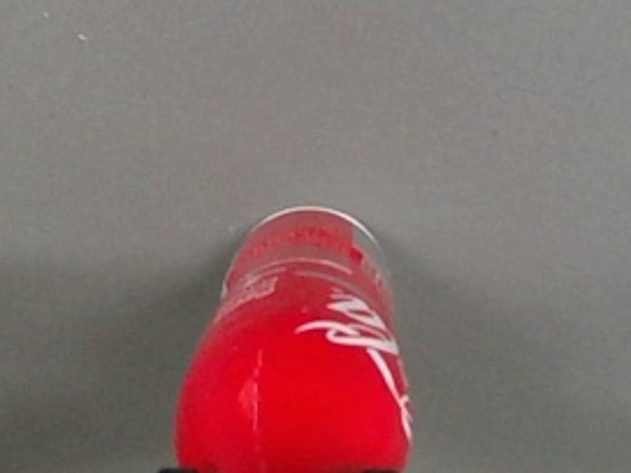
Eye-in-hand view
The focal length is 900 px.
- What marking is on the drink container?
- It has white, flowing script lettering on its side.
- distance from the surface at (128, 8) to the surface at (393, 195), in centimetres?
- ~10.3 centimetres
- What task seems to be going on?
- Grasping a drink container
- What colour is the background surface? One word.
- Grey
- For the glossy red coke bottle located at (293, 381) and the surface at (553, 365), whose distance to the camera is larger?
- Farther: the surface at (553, 365)
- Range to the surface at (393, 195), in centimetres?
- It's roughly 29.3 centimetres from the lens.
